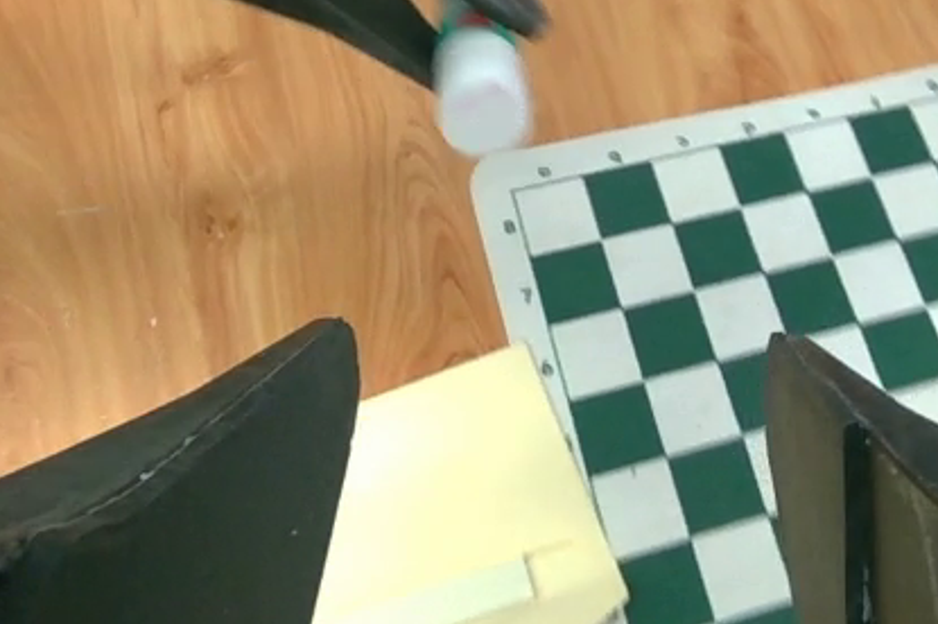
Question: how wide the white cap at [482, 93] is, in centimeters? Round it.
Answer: 2

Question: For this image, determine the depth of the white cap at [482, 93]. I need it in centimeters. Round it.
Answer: 21

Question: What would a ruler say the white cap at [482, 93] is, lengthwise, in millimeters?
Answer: 29

